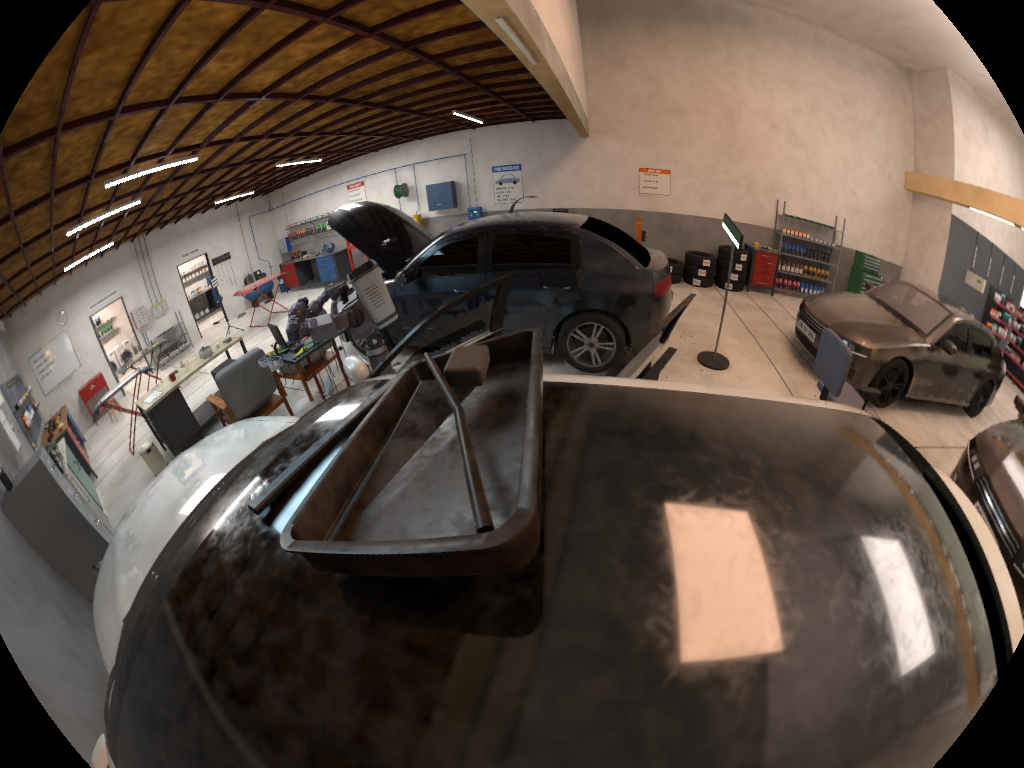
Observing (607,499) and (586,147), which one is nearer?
(607,499)

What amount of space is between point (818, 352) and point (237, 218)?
474.66 inches

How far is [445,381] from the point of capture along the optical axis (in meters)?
0.582

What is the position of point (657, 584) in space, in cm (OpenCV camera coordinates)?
(16.7, 23.0, 32.3)

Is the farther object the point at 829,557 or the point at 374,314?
the point at 374,314

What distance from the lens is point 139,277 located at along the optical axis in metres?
4.216

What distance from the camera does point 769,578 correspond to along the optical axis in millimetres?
293

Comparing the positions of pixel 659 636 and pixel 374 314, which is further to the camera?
pixel 374 314

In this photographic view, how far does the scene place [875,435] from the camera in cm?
48.9

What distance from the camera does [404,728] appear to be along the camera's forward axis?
0.662ft

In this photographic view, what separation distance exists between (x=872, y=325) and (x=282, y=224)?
42.427 feet

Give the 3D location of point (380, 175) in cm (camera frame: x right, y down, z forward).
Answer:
(-305.8, -484.9, 656.3)

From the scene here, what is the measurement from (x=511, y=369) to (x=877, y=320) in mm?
4551

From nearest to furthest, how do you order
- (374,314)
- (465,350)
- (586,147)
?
1. (465,350)
2. (374,314)
3. (586,147)

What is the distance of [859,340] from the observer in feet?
7.433

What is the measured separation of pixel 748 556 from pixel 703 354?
374.6 centimetres

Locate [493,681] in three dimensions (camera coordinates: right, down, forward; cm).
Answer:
(-1.8, 29.4, 25.0)

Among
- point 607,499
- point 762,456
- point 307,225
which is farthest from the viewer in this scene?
point 307,225

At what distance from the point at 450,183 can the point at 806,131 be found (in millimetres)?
7501

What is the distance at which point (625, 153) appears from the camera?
204.01 inches

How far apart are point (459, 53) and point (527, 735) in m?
3.507

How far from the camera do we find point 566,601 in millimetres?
322

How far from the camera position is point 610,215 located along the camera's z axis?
595.2 cm
